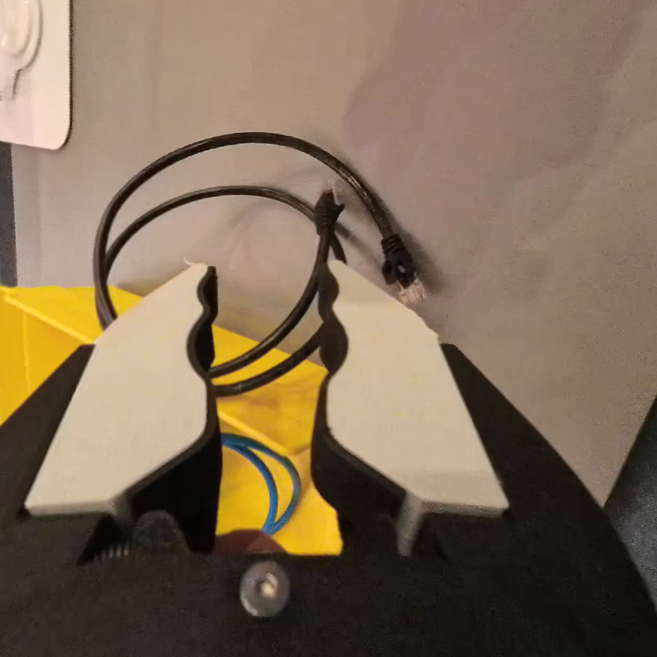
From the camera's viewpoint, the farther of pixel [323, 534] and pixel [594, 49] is pixel [323, 534].
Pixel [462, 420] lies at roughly 8.0 centimetres from the camera.
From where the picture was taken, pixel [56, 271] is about 40.8 centimetres away.
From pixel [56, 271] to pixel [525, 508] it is 47.8 centimetres.
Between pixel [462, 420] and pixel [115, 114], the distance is 37.0 centimetres.
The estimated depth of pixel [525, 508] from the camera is 6.8 centimetres.
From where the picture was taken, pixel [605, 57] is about 18.0 centimetres away.
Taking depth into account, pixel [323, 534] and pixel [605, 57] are 30.7 centimetres apart.
